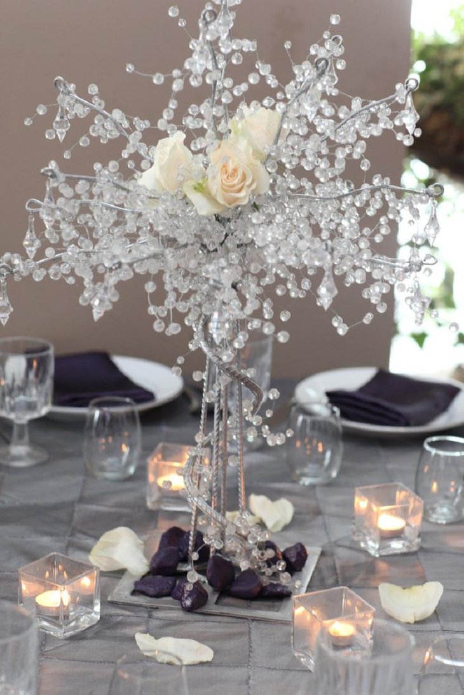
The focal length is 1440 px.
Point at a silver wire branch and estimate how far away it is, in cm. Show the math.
Location: (381, 186)
Endpoints: (292, 196), (443, 189)
Span in the image = √((443 − 292)² + (196 − 189)²) = 151 px
Physical span ≈ 14.1 cm
Distance = focal length × physical span / span in the image = 1440 × 14.1 / 151 = 134.5 cm
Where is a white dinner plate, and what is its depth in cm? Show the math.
Location: (140, 376)
Endpoints: (47, 412), (180, 376)
Span in the image = √((180 − 47)² + (412 − 376)²) = 138 px
Physical span ≈ 18.6 cm
Distance = focal length × physical span / span in the image = 1440 × 18.6 / 138 = 194.1 cm
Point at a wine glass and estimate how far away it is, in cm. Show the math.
Location: (314, 443)
Endpoints: (313, 484), (316, 402)
Span in the image = √((316 − 313)² + (484 − 402)²) = 82 px
Physical span ≈ 9.5 cm
Distance = focal length × physical span / span in the image = 1440 × 9.5 / 82 = 166.8 cm
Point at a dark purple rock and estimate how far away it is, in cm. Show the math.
Location: (155, 585)
Endpoints: (134, 585), (174, 585)
Span in the image = 174 − 134 = 40 px
Physical span ≈ 3.9 cm
Distance = focal length × physical span / span in the image = 1440 × 3.9 / 40 = 140.4 cm
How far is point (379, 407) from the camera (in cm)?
182.8
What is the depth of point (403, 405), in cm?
185.0
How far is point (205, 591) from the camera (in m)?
1.390
